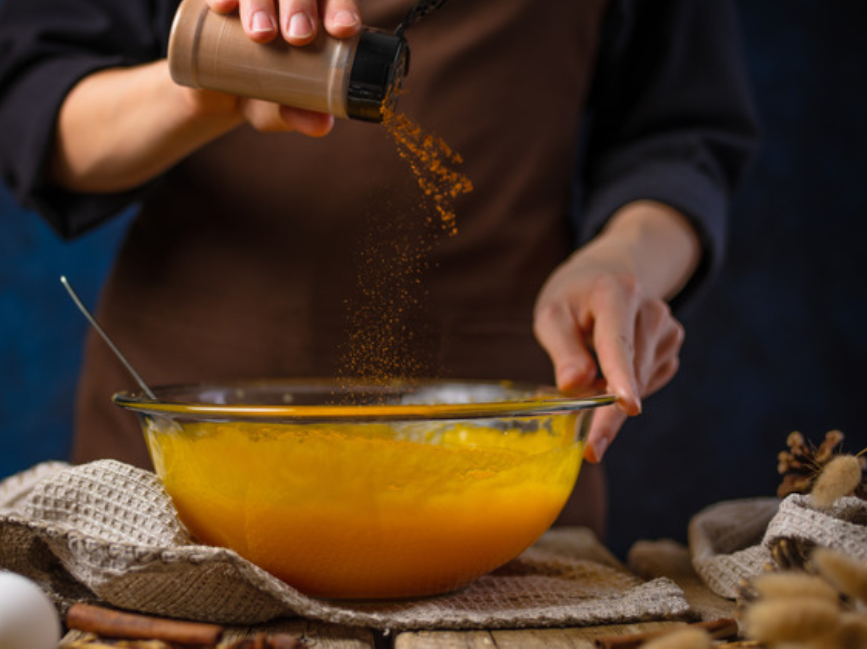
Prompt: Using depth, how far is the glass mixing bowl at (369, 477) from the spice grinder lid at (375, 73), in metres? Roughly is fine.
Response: around 0.18 metres

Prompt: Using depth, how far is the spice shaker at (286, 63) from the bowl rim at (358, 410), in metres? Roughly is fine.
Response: around 0.17 metres

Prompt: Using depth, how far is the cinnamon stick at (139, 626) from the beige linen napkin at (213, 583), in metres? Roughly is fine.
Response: around 0.04 metres

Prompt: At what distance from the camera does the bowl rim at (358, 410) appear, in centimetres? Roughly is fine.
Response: around 65 centimetres

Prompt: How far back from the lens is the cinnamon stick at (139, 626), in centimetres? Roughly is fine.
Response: around 64 centimetres

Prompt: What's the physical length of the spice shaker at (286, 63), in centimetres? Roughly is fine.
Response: around 11 centimetres

